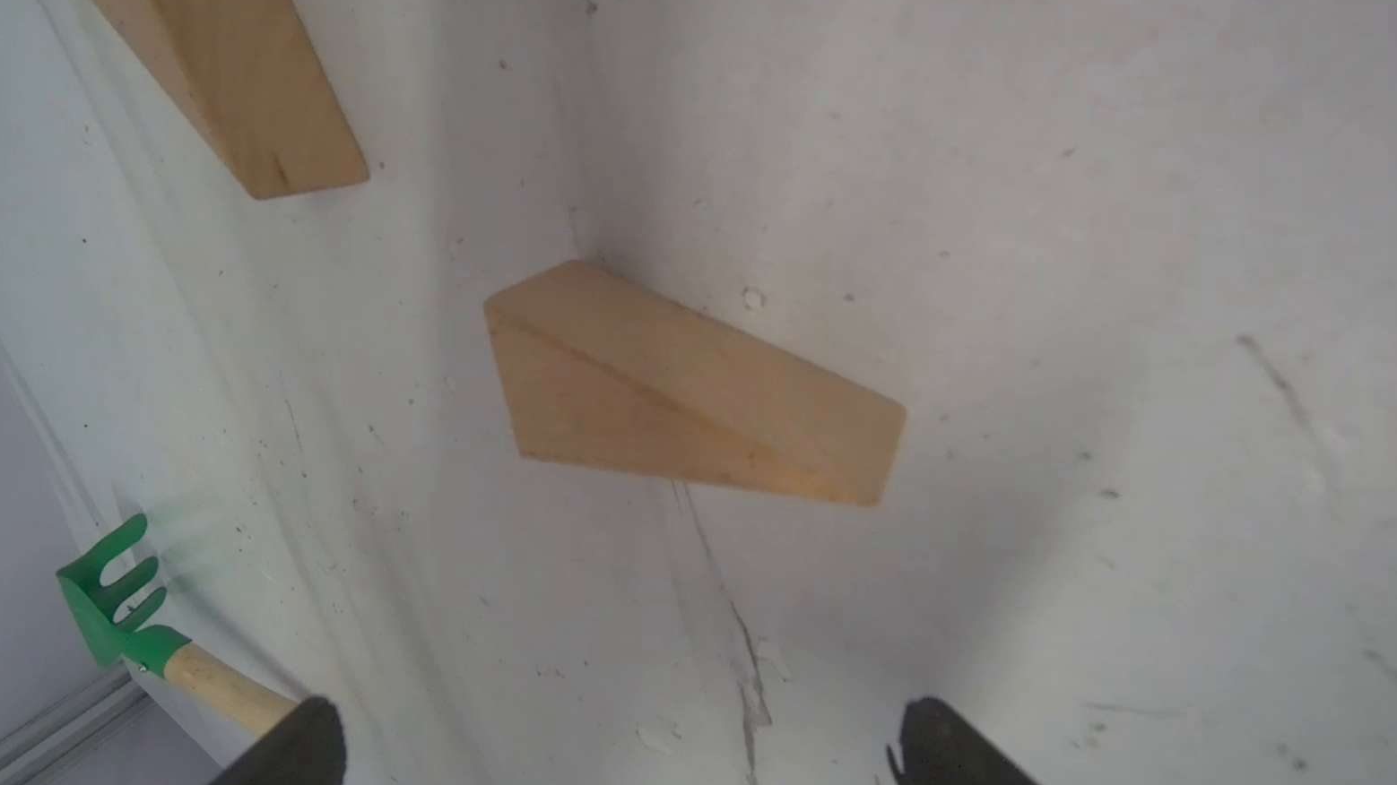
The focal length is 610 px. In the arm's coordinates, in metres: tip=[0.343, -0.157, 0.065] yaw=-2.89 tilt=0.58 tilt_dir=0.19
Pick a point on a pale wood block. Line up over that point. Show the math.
Pale wood block: pixel (638, 389)
Going straight down, the gripper lands at: (740, 566)
Offset right in the image ≈ -0.007 m
Offset up in the image ≈ 0.049 m
Image right, in the arm's axes = (cos(yaw), sin(yaw)) = (cos(-2.89), sin(-2.89)) = (-0.969, -0.249)
Image up, in the arm's axes = (-sin(yaw), cos(yaw)) = (0.249, -0.969)
Move = offset right * image right + offset up * image up = -0.007 * (-0.969, -0.249) + 0.049 * (0.249, -0.969) = (0.019, -0.046) m
Goal = tip + move = (0.343, -0.157) + (0.019, -0.046) = (0.362, -0.203) m
Length of the move = sqrt(0.019^2 + (-0.046)^2) = 0.050 m
Lined up to begin with (within 0.02 m)? 0.050 >= 0.02, so no
